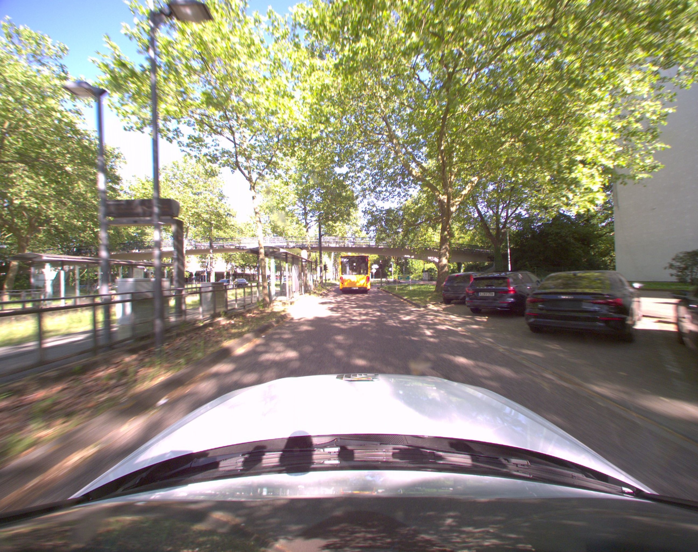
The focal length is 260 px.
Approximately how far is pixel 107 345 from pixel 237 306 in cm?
483

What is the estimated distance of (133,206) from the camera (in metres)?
6.66

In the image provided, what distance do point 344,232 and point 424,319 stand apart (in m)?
39.8

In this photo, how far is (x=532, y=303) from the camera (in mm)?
5731

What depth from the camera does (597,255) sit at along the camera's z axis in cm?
3272

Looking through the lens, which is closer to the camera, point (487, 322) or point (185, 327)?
point (185, 327)

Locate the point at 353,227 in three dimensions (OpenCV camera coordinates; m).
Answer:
(-0.10, -8.16, 45.90)

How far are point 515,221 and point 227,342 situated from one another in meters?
32.2

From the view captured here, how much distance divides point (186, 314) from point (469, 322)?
303 inches

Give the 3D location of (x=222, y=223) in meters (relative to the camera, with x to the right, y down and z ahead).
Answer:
(-14.36, -5.45, 28.41)

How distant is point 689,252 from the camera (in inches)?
476

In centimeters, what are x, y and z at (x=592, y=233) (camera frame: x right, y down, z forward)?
(2591, -440, 2834)

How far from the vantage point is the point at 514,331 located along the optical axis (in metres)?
6.38

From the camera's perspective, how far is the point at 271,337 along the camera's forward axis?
643 cm

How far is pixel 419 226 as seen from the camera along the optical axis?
83.0 feet

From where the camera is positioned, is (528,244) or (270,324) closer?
(270,324)

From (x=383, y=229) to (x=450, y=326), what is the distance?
759 inches

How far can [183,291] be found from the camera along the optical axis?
634 centimetres

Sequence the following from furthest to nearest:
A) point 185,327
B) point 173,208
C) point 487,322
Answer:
point 487,322
point 173,208
point 185,327

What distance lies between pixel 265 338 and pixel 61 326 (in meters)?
7.21

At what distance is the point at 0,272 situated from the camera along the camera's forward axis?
3170cm

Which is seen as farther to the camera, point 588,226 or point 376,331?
point 588,226

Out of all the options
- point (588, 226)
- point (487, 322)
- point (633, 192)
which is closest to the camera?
point (487, 322)
